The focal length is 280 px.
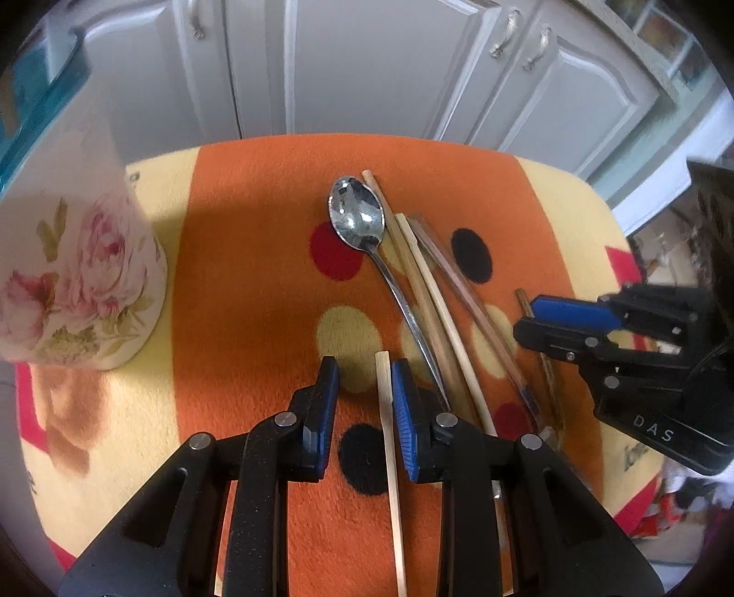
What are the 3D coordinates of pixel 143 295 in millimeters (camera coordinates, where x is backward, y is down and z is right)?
(-101, -2, -100)

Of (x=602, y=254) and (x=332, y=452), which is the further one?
(x=602, y=254)

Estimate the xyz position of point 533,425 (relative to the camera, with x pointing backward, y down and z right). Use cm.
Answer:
(-12.9, 7.1, 9.7)

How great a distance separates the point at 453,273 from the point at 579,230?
158mm

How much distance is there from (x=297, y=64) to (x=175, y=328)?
41.6cm

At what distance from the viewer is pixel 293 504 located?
10.2cm

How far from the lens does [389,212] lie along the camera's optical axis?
15.8cm

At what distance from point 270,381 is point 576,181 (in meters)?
0.338

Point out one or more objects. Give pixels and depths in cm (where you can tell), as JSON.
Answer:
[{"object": "floral utensil holder", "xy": [83, 275]}, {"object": "pale chopstick", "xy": [385, 413], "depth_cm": 12.2}, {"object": "orange spotted mat", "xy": [257, 257], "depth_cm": 14.1}, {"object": "dark chopstick", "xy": [522, 298], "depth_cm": 15.4}, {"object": "metal spoon", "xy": [358, 216], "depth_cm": 14.1}]

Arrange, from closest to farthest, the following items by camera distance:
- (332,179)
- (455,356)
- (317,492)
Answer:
(317,492) < (455,356) < (332,179)

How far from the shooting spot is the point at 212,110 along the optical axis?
352 millimetres

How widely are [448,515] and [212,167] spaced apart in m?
0.215

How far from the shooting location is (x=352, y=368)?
0.422 ft

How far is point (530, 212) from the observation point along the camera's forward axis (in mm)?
185

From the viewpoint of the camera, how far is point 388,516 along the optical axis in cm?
10.5

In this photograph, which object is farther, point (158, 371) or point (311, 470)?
point (158, 371)

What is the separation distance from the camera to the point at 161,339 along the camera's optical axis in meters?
0.118

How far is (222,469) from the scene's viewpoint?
0.065m
